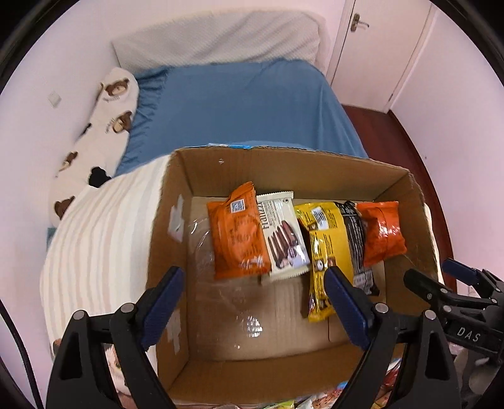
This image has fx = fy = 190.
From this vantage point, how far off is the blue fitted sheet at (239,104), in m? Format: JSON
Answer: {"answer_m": 0.845}
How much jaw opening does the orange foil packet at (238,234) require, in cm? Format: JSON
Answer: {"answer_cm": 6.1}
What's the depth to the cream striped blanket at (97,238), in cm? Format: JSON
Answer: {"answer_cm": 23.6}
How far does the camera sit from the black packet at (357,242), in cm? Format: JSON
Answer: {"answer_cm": 23.3}
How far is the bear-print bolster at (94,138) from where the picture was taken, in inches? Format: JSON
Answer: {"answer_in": 25.9}
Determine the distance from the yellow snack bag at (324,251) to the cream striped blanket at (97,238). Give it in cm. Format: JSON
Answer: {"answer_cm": 34.0}
